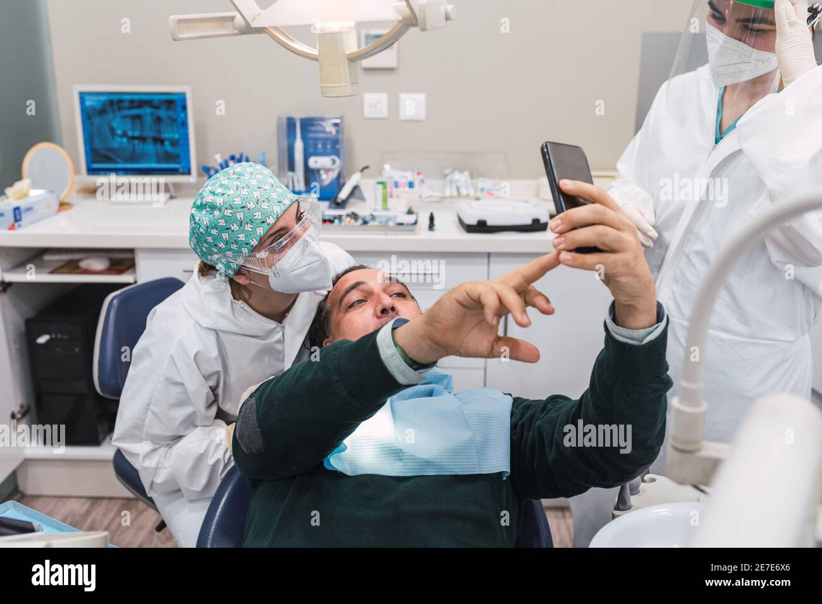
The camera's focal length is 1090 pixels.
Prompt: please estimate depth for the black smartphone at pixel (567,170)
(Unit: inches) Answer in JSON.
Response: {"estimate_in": 64.1}

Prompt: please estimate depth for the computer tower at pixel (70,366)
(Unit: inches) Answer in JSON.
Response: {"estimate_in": 114.7}

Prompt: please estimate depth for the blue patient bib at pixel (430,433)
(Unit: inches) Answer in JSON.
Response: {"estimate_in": 72.0}

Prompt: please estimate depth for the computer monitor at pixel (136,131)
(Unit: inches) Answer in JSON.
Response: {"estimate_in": 124.5}

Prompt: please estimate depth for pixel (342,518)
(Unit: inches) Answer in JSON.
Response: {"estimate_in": 68.7}

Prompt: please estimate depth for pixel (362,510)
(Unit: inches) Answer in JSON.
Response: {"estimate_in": 69.0}

